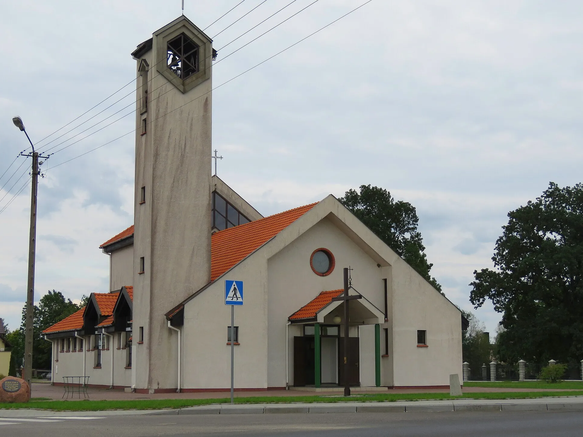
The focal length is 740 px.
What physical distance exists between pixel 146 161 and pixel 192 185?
6.42 feet

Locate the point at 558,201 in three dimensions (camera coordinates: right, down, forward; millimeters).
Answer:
(19852, -1300, 55363)

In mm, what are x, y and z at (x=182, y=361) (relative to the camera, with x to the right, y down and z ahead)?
(-3930, 5168, 26799)

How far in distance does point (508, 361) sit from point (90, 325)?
3335 centimetres

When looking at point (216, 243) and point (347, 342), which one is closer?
point (347, 342)

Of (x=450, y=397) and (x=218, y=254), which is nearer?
(x=450, y=397)

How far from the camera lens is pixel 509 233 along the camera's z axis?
5649 cm

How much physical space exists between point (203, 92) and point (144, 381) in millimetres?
11194

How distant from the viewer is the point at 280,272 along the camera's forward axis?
2977 centimetres

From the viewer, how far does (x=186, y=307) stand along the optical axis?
2671 centimetres

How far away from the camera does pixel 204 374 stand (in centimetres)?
2697

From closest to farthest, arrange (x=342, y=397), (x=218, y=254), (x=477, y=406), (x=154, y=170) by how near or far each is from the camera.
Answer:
(x=477, y=406)
(x=342, y=397)
(x=154, y=170)
(x=218, y=254)

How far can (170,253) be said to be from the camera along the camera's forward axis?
27690mm

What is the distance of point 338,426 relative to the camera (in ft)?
43.5

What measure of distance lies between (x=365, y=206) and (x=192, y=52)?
39.3 m

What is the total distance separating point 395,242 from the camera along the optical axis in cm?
6599

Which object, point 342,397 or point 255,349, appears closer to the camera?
point 342,397

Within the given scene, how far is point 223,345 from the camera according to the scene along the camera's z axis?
27423mm

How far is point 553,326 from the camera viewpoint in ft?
168

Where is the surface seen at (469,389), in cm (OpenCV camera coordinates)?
(698, 670, 2918)

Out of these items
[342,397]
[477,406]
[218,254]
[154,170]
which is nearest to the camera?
[477,406]

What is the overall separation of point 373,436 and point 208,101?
20123 mm

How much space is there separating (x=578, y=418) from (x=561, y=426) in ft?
7.00
